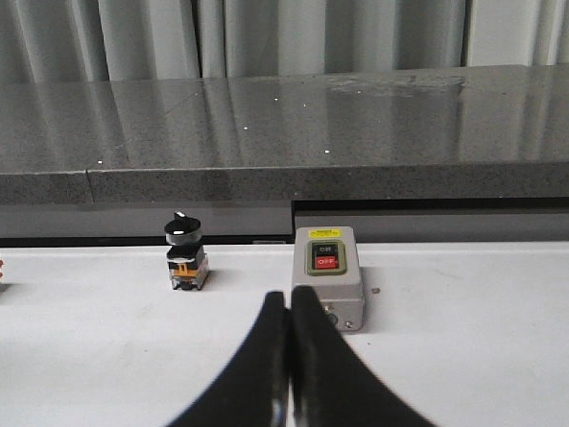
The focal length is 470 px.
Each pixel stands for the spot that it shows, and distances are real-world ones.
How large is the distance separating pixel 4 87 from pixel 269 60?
591 mm

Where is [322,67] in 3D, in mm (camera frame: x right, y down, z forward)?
(88, -334, 1072)

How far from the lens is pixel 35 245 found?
57.2cm

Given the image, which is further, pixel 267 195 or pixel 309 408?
pixel 267 195

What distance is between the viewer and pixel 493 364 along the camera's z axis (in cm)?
36.0

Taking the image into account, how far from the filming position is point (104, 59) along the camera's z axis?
1115mm

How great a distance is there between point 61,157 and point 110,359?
0.928 feet

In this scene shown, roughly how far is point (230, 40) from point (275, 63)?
0.412ft

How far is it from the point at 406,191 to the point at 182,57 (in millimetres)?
754

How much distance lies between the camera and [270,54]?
1108 millimetres

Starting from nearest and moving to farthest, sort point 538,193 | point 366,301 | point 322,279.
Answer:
point 322,279 → point 366,301 → point 538,193

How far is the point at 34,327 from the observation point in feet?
1.415

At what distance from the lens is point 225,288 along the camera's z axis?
0.469 m

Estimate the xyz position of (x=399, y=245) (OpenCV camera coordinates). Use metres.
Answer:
(0.128, 0.035, 0.526)

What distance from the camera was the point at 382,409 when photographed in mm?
67

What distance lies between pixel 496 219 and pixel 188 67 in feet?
2.618

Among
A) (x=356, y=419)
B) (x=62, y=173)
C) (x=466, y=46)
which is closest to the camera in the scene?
(x=356, y=419)

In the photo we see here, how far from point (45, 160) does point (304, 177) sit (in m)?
0.307

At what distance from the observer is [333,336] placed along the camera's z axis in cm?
9.0

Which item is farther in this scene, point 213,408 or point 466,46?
point 466,46

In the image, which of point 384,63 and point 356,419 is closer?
point 356,419

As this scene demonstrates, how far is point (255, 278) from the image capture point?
1.582ft

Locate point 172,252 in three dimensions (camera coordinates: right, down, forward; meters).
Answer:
(-0.107, 0.037, 0.452)
